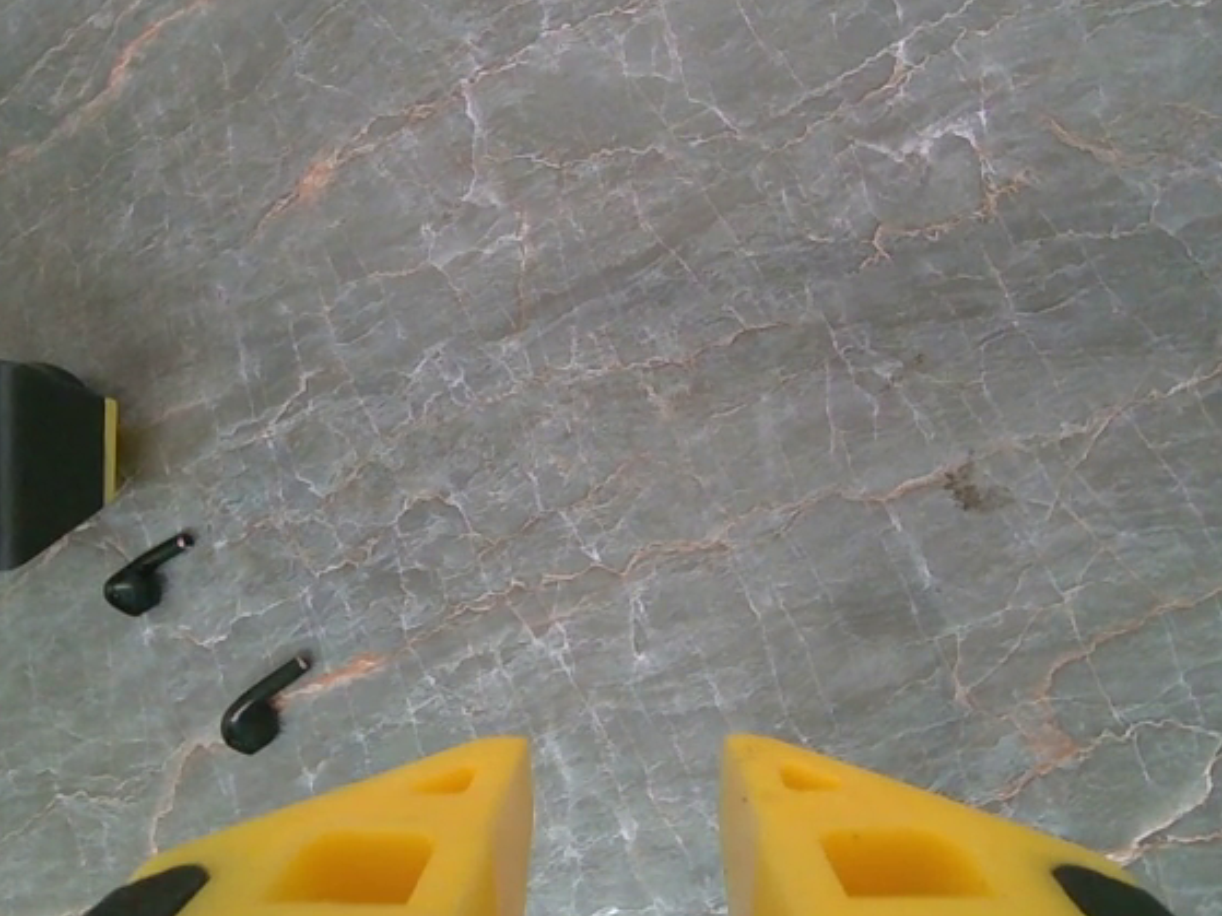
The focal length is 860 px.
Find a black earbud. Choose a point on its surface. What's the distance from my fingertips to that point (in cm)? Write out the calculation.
Where the fingertips would meet: at (626, 773), depth ≈ 9.3 cm
Black earbud: at (145, 573), depth ≈ 28.3 cm
Forward = object depth - fingertip depth = 28.3 - 9.3 = 19.0 cm
Right of the fingertips ≈ -15.9 cm
Down from the fingertips ≈ 0.5 cm
Total distance = √(forward² + right² + down²) = √(19.0² + (-15.9)² + 0.5²) = 24.8 cm
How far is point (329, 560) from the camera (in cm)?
27.0
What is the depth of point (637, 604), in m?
0.240
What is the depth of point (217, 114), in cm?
31.7
